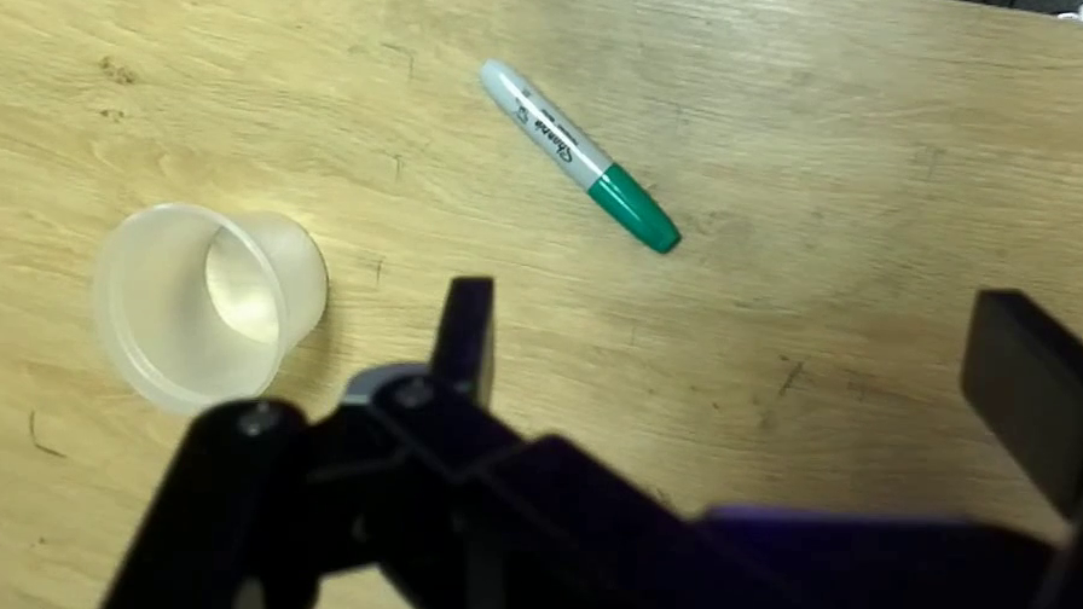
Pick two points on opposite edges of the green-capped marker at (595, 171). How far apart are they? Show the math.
Physical span ≈ 13.9 cm
Opposite edges: (485, 64), (673, 246)
Apparent span = √((673 − 485)² + (246 − 64)²) = 262 px
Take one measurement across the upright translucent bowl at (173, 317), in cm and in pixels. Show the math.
Physical span ≈ 12.0 cm
Opposite edges: (92, 300), (316, 323)
Apparent span = √((316 − 92)² + (323 − 300)²) = 225 px
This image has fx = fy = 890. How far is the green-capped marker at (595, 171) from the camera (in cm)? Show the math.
Depth = focal length × physical span ÷ apparent span = 890 × 13.9 ÷ 262 = 47.2 cm
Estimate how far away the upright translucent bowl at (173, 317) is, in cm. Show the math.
Depth = focal length × physical span ÷ apparent span = 890 × 12.0 ÷ 225 = 47.5 cm
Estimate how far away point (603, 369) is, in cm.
49.5
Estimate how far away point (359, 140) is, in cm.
50.9
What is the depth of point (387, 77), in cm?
49.7
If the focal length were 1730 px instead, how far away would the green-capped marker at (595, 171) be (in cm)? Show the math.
Depth = focal length × physical span ÷ apparent span = 1730 × 13.9 ÷ 262 = 91.8 cm
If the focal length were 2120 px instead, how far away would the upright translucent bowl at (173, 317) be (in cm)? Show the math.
Depth = focal length × physical span ÷ apparent span = 2120 × 12.0 ÷ 225 = 113.1 cm
